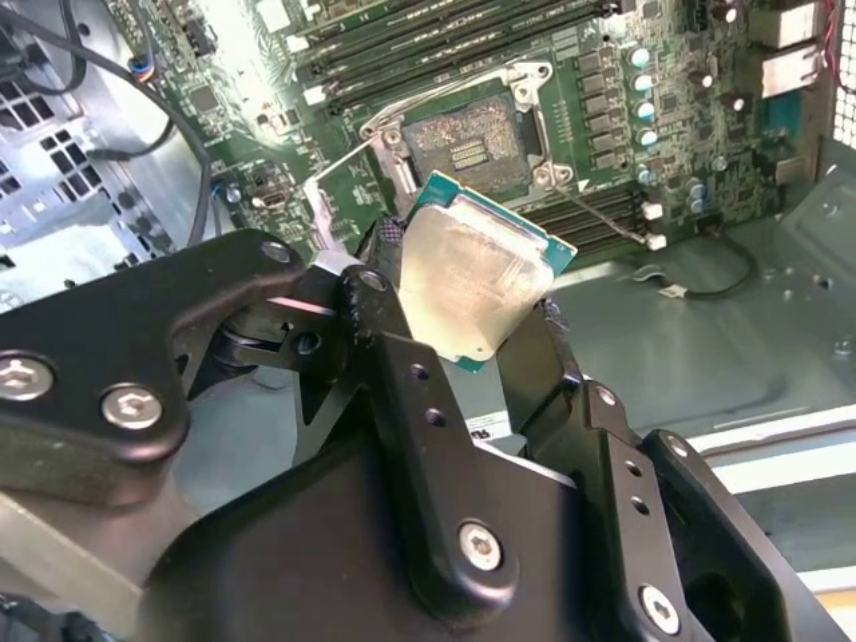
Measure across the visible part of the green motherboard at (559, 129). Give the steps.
True span ≈ 31.1 cm
Endpoints: (197, 129), (799, 129)
Span in the image = 799 - 197 = 602 px
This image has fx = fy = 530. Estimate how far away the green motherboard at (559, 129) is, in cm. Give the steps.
Depth = focal length × true span / span in the image = 530 × 31.1 / 602 = 27.4 cm
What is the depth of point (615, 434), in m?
0.11
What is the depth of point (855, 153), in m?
0.23
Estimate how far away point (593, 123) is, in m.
0.27
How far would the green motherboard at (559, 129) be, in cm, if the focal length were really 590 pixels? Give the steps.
Depth = focal length × true span / span in the image = 590 × 31.1 / 602 = 30.5 cm
